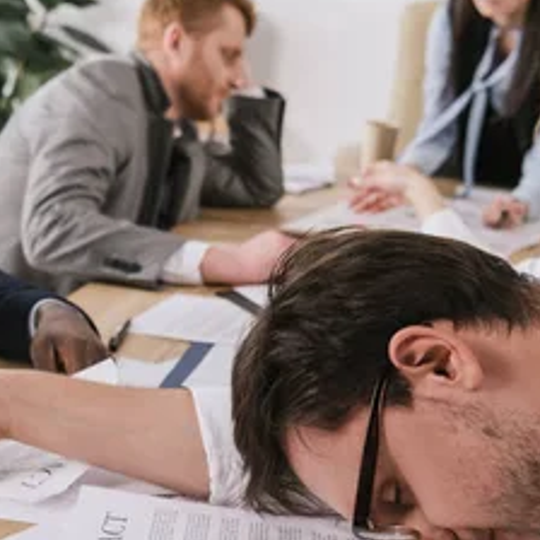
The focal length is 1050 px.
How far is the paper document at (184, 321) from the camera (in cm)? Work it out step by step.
Endpoints: (134, 317), (250, 326)
Actual span ≈ 17.8 cm
Span in the image = √((250 − 134)² + (326 − 317)²) = 116 px
Depth = focal length × actual span ÷ span in the image = 1050 × 17.8 ÷ 116 = 161.1 cm
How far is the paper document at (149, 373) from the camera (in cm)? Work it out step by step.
Endpoints: (115, 358), (175, 361)
Actual span ≈ 7.7 cm
Span in the image = √((175 − 115)² + (361 − 358)²) = 60 px
Depth = focal length × actual span ÷ span in the image = 1050 × 7.7 ÷ 60 = 134.8 cm
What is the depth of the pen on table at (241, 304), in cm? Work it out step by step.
Endpoints: (218, 291), (259, 313)
Actual span ≈ 7.6 cm
Span in the image = √((259 − 218)² + (313 − 291)²) = 47 px
Depth = focal length × actual span ÷ span in the image = 1050 × 7.6 ÷ 47 = 169.8 cm
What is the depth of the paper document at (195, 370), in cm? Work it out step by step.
Endpoints: (164, 377), (230, 376)
Actual span ≈ 8.6 cm
Span in the image = √((230 − 164)² + (377 − 376)²) = 66 px
Depth = focal length × actual span ÷ span in the image = 1050 × 8.6 ÷ 66 = 136.8 cm
